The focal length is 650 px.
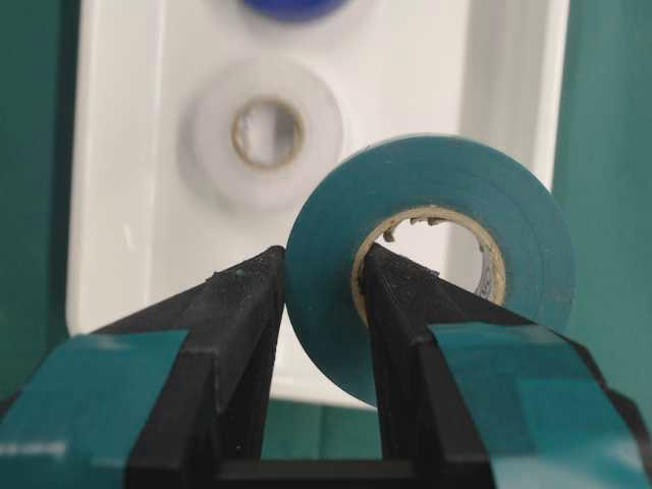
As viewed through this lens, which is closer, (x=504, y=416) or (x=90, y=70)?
(x=504, y=416)

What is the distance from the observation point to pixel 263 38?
33.7cm

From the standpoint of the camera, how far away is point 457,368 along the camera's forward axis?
0.086 meters

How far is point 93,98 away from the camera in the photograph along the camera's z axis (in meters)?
0.312

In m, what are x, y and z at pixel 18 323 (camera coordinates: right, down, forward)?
(-0.170, 0.048, 0.368)

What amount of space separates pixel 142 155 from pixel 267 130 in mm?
72

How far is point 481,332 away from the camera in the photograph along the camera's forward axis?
91mm

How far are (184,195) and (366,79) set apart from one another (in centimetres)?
11.3

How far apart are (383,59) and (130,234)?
0.160m

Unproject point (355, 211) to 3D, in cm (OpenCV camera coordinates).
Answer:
(0.9, -0.6, 14.5)

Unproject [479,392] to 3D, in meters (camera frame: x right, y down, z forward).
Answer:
(0.020, 0.019, 0.079)

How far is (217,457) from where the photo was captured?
3.39 inches

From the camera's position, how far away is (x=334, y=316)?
15.2cm

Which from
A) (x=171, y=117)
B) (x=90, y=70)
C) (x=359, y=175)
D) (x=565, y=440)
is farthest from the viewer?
(x=171, y=117)

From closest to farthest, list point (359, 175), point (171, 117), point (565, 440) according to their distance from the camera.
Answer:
point (565, 440) < point (359, 175) < point (171, 117)

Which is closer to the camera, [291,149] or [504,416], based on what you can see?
[504,416]

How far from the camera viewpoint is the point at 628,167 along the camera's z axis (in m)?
0.315

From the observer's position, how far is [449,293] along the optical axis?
0.119 meters

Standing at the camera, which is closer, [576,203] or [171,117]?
[576,203]

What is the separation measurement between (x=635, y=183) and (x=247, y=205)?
0.625 ft

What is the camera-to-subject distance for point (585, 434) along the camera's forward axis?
69 millimetres

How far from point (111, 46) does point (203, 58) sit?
0.155ft

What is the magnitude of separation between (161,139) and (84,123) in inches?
1.77
